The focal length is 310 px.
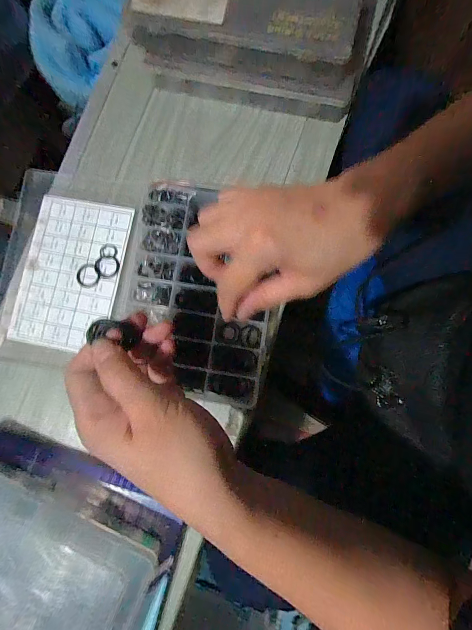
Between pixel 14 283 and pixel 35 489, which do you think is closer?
pixel 35 489

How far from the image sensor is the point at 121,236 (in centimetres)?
31.0

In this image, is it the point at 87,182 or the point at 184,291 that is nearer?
the point at 184,291

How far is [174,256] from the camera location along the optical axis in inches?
10.97

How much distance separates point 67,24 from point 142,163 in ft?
1.477

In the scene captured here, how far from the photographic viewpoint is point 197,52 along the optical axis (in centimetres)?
28.9

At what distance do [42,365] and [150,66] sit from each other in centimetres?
31.2

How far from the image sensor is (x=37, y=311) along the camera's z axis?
0.308 metres

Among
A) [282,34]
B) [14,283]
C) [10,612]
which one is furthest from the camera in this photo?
[14,283]

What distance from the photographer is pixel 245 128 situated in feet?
1.057

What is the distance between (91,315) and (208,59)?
26.7 centimetres

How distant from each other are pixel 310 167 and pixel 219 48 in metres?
0.134

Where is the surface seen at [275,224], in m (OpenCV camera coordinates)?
(0.023, -0.052, 0.181)

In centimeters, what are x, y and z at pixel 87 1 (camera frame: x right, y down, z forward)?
(-26.4, -55.8, 55.4)

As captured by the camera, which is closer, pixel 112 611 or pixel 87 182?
pixel 112 611

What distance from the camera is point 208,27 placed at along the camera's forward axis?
0.273 m

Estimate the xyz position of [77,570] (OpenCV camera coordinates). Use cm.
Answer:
(-12.1, 19.4, 23.6)

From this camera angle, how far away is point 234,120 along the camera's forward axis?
1.062 feet

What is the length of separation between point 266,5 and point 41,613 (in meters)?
0.514

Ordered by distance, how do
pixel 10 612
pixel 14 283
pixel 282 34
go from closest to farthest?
pixel 10 612 → pixel 282 34 → pixel 14 283

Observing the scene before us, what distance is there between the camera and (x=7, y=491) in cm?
24.6

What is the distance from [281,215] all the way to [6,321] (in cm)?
29.2

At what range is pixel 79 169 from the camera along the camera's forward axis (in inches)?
12.53
